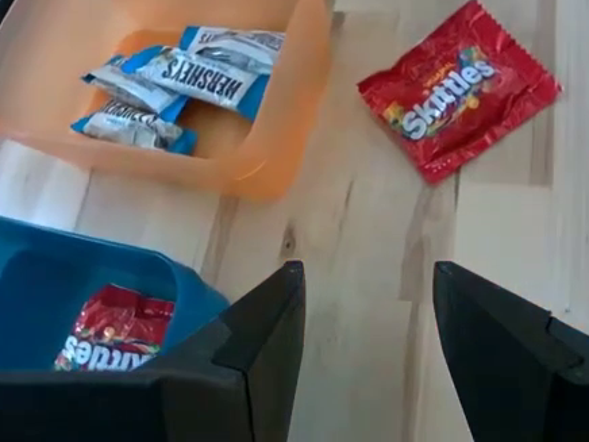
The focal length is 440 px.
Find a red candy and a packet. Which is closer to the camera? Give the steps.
Red candy: pixel (466, 85), depth ≈ 22.5 cm
Packet: pixel (124, 125), depth ≈ 26.0 cm
Depths: 22.5 < 26.0
Closer to the camera: red candy
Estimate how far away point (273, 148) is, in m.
0.203
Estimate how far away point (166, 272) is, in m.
0.206
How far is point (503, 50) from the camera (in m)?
0.230
